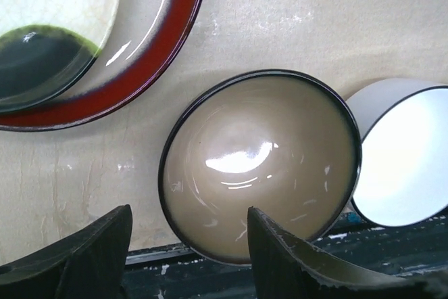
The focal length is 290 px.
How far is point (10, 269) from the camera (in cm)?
7.3
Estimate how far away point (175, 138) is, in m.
0.15
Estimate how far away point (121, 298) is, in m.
0.26
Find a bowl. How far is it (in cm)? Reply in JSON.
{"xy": [257, 162], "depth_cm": 24.1}
